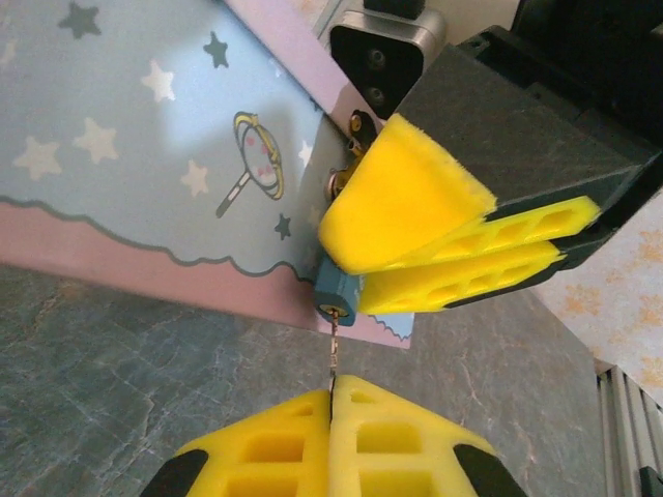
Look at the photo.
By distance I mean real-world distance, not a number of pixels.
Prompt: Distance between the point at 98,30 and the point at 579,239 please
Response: It's about 12.2 cm.

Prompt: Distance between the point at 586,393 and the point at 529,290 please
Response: It's about 20.3 cm.

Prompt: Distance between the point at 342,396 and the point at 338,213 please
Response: It's about 4.1 cm.

